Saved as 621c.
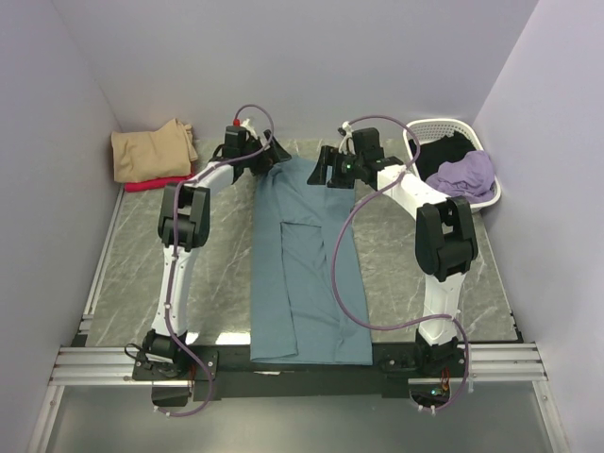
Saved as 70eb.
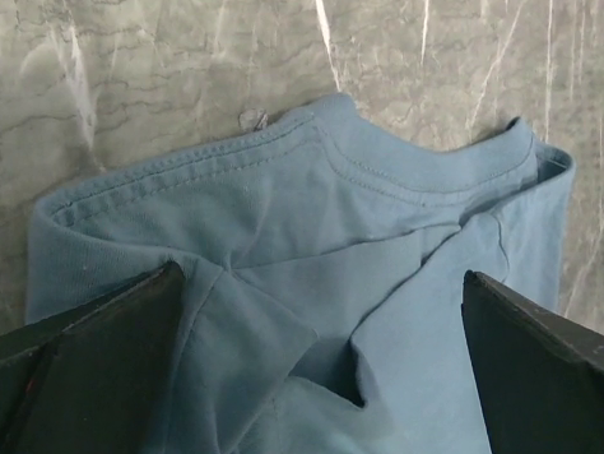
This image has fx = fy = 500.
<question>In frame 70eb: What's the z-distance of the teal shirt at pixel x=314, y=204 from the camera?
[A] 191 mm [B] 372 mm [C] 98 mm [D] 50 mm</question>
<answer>[A]</answer>
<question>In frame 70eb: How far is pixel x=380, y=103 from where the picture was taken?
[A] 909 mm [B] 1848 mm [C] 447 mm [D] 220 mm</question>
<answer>[D]</answer>
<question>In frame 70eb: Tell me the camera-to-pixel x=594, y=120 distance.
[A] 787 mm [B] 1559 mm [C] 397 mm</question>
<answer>[C]</answer>
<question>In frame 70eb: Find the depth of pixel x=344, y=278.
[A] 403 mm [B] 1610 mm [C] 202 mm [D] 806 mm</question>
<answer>[C]</answer>
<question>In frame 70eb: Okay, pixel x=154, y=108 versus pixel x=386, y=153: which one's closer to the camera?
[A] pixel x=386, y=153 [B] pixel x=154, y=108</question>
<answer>[B]</answer>
